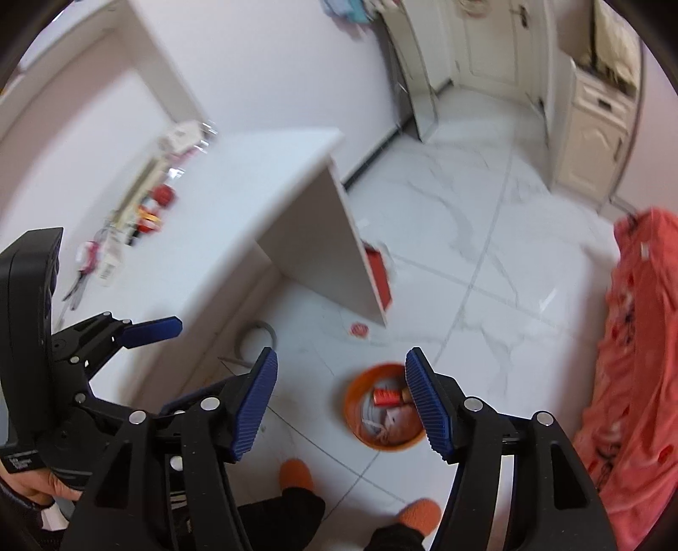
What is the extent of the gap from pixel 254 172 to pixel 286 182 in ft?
0.271

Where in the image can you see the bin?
(390, 443)

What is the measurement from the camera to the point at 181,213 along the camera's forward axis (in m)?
0.367

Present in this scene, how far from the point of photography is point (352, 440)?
0.761 m

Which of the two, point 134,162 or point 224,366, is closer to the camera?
point 134,162

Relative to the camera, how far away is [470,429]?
0.065 metres

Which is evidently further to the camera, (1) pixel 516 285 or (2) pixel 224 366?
(2) pixel 224 366

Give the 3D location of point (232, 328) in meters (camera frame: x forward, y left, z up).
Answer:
(1.056, 0.458, -0.177)

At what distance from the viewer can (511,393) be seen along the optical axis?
2.224 feet

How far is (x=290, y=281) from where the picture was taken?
1.169m

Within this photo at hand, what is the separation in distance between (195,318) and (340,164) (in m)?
1.223

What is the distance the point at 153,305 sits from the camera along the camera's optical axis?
27.0cm

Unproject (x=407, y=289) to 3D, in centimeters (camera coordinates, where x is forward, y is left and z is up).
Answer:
(99.1, -26.8, -0.6)

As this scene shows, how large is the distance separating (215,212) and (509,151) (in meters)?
1.752

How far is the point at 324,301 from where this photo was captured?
3.502ft

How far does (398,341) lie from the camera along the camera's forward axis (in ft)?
2.946

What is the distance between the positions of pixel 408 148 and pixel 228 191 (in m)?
1.502

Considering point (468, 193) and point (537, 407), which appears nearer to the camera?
point (537, 407)
